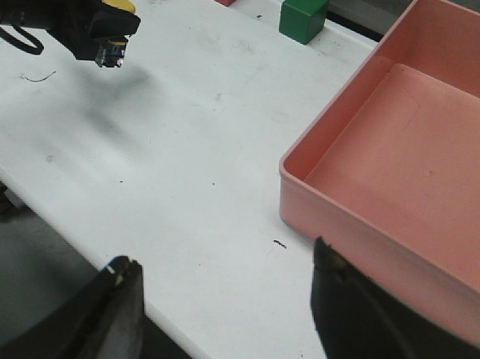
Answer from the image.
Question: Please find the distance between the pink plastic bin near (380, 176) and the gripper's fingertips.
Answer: approx. 15.3 inches

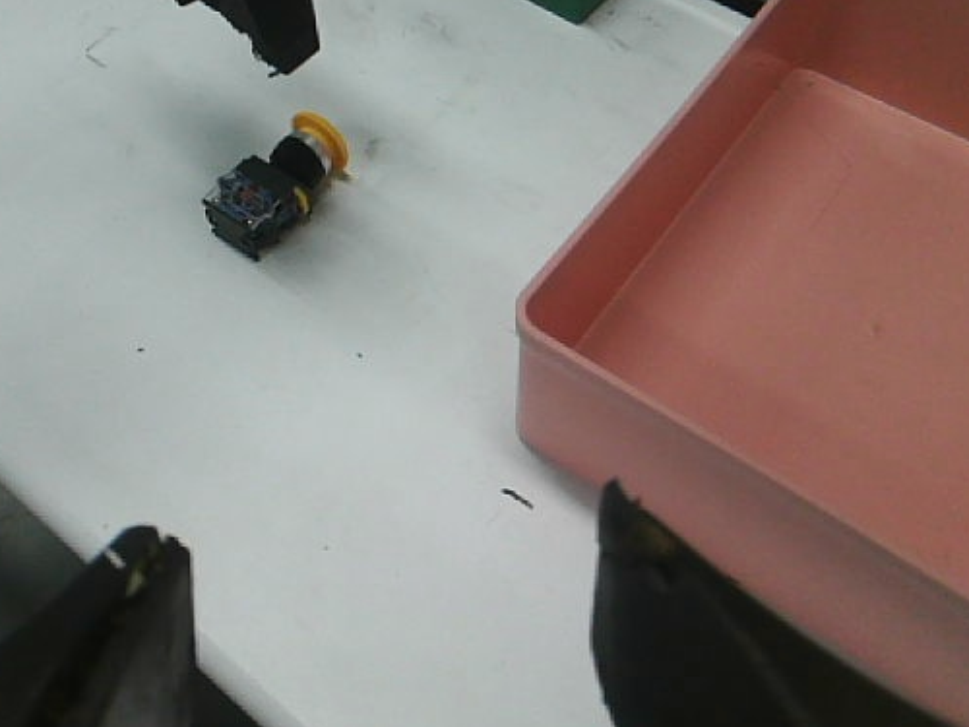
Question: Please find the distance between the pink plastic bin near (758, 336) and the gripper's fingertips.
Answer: approx. 15.2 inches

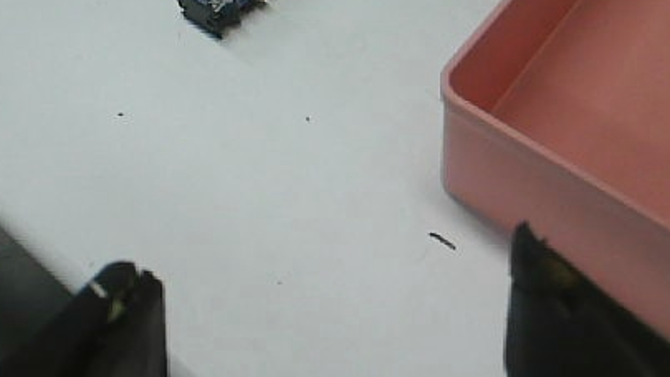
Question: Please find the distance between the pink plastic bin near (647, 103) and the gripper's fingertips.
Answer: approx. 15.2 inches

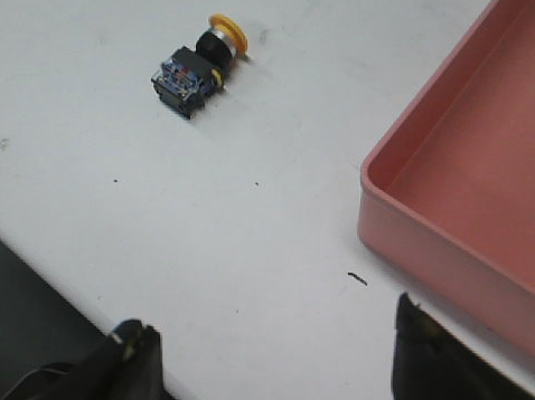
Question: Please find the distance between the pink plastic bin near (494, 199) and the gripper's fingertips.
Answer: approx. 12.9 inches

